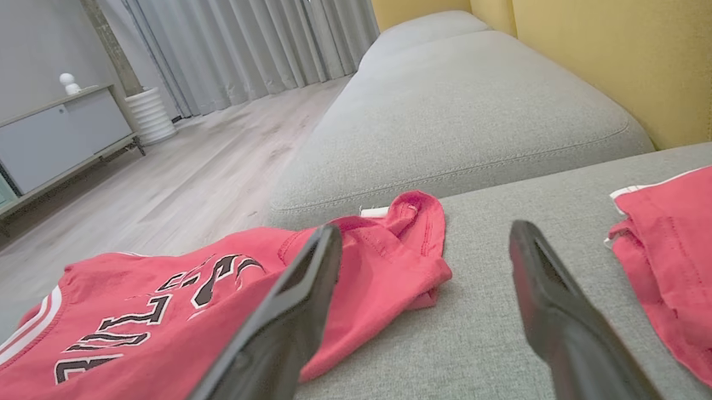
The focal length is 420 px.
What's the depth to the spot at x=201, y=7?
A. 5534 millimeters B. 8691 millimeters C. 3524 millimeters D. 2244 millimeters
C
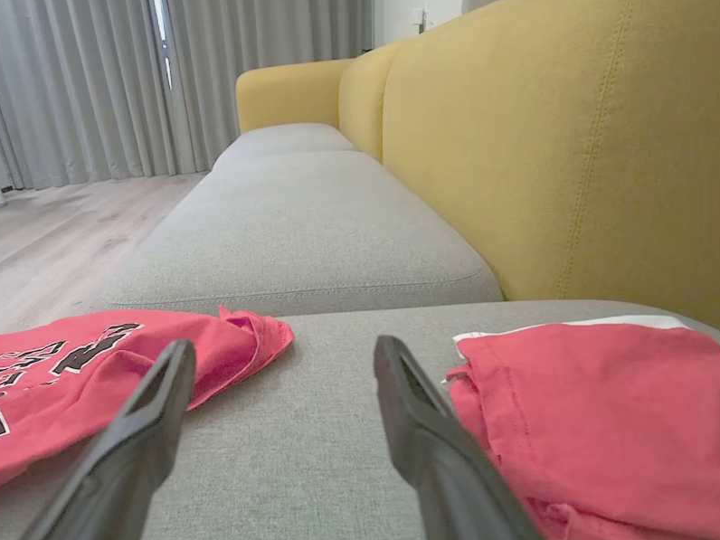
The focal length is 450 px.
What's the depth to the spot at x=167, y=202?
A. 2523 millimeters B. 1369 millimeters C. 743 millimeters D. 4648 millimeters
A
